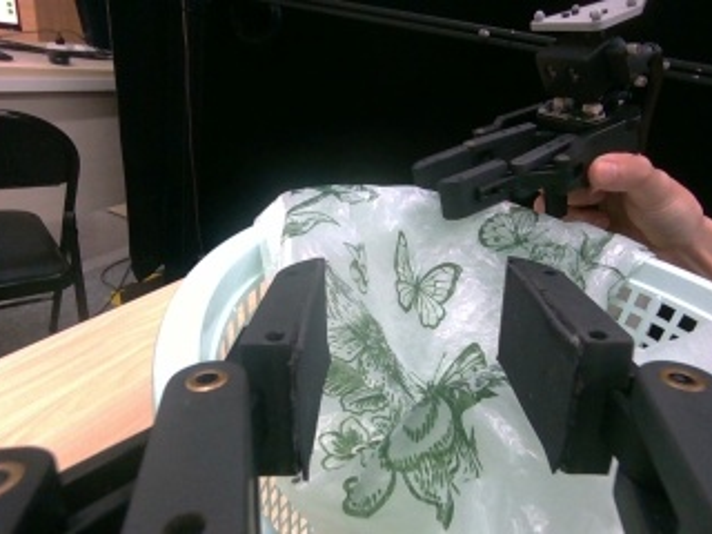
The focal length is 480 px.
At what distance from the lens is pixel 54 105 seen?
156.9 cm

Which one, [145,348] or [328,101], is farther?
[328,101]

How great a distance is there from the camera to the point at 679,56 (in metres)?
1.02

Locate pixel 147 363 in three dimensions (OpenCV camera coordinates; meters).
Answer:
(-0.214, 0.100, 0.502)

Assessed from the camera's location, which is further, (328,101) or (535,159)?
(328,101)

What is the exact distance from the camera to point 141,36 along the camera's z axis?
1334 millimetres

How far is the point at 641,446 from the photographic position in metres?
0.07

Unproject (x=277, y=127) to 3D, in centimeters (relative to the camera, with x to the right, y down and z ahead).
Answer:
(-24.8, -43.9, 153.2)

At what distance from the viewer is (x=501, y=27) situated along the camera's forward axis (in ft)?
3.74

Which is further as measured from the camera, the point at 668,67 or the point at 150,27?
the point at 150,27

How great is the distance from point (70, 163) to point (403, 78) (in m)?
0.82

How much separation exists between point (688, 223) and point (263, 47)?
140.9 centimetres

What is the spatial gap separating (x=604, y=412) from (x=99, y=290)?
199.9cm

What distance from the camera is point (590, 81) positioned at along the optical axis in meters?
0.28

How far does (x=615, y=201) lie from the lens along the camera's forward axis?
1.049ft

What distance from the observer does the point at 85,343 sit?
0.52m

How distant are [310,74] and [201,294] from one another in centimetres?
137.9
